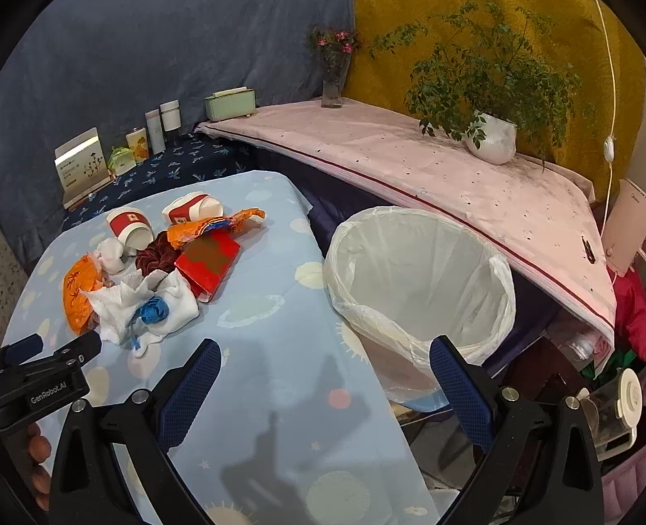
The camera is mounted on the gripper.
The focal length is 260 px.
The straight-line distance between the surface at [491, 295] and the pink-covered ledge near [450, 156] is 43 centimetres.
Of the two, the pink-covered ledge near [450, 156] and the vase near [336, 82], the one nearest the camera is the pink-covered ledge.
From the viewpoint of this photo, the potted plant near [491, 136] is 52 centimetres away.
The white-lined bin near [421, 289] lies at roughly 44 centimetres from the camera.
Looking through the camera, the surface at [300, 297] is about 27 centimetres away.
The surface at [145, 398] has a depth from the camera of 6 centimetres.
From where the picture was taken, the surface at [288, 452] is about 16 centimetres away.
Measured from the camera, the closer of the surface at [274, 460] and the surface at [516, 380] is the surface at [274, 460].
